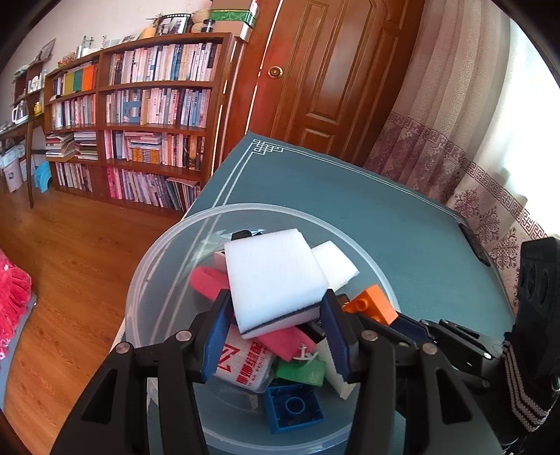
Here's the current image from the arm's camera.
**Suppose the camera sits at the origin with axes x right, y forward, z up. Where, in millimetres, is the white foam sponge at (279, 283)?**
(1, 104, -22)

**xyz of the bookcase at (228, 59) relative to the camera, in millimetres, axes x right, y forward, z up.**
(-214, 691, 803)

